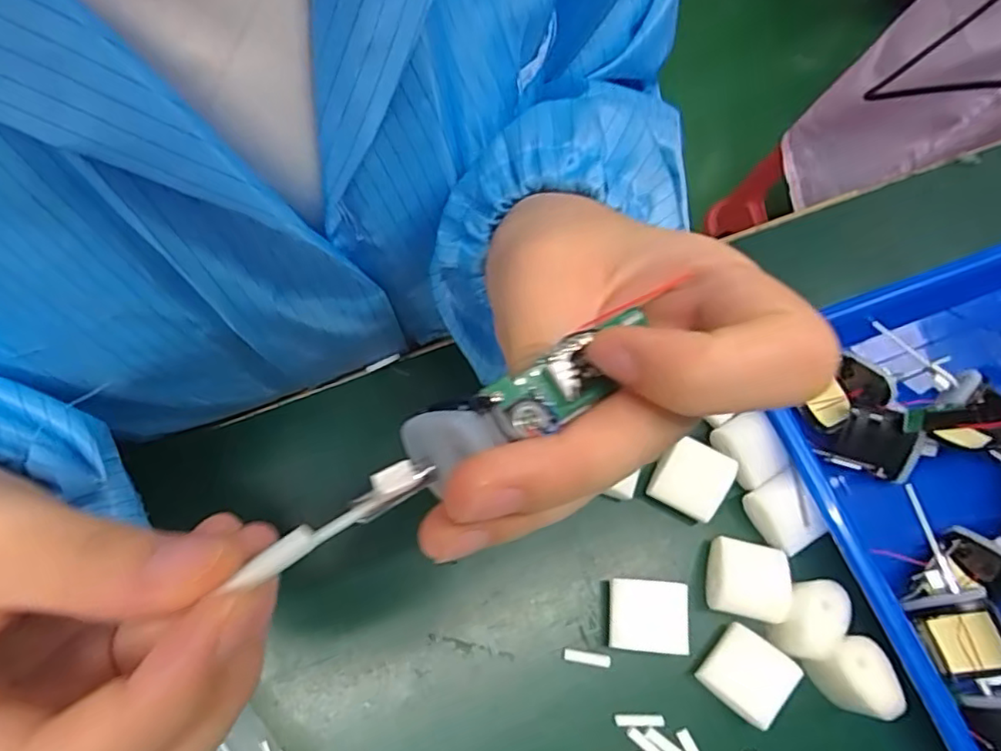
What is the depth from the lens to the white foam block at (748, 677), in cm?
29.2
